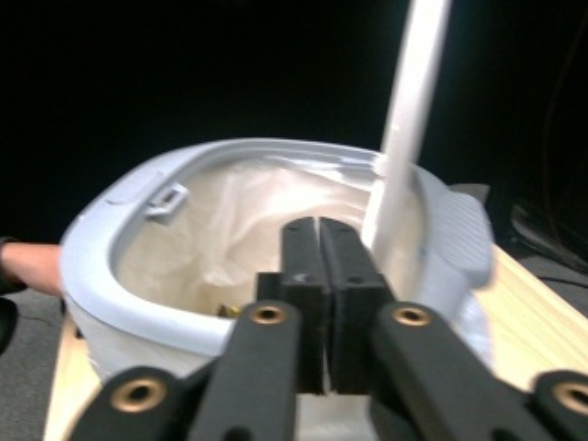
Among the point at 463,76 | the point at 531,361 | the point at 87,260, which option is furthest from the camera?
the point at 463,76

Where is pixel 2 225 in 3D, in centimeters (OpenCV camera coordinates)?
(-93.6, 1.5, 123.1)

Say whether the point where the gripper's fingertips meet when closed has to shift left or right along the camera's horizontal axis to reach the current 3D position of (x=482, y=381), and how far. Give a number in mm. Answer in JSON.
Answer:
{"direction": "right", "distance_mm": 22}

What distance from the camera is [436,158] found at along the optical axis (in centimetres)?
160.6

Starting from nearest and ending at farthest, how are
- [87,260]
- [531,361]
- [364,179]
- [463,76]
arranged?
1. [87,260]
2. [364,179]
3. [531,361]
4. [463,76]

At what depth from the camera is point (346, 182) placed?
301 millimetres

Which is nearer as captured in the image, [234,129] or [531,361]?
[531,361]

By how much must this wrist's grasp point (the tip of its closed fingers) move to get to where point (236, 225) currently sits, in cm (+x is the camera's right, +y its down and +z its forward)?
(-5.1, -0.3, 21.0)

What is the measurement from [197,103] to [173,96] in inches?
2.86

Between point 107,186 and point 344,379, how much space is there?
1.333 metres

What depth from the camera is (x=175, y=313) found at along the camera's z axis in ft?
0.525

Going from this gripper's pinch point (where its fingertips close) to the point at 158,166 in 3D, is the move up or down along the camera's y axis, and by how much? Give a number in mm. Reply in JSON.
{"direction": "up", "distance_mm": 43}

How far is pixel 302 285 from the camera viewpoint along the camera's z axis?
0.257ft

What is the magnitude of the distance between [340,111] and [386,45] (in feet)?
0.806

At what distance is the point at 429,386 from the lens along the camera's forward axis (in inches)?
2.15

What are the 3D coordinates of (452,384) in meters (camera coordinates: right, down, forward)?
(0.021, 0.022, 0.055)

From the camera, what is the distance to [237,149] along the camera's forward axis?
30.0cm

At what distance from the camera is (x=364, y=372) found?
0.080m

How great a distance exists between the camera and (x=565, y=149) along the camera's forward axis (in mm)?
1428

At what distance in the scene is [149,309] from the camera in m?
0.160

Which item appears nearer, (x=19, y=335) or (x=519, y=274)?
(x=519, y=274)

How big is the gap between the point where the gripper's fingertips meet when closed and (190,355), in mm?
76

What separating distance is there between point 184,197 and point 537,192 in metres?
1.636

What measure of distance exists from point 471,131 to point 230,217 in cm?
149.2

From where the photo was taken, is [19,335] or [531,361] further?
[19,335]

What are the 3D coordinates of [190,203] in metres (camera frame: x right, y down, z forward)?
(-0.076, -0.013, 0.290)

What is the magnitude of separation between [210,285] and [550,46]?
4.516 feet
